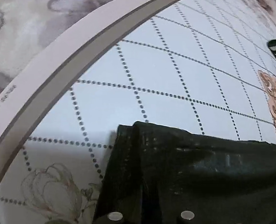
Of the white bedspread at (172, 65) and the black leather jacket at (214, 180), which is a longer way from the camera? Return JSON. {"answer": "white bedspread"}
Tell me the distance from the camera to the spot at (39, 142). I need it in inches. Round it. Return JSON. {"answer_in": 5}
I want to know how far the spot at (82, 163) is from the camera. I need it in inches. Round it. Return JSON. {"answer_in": 5}
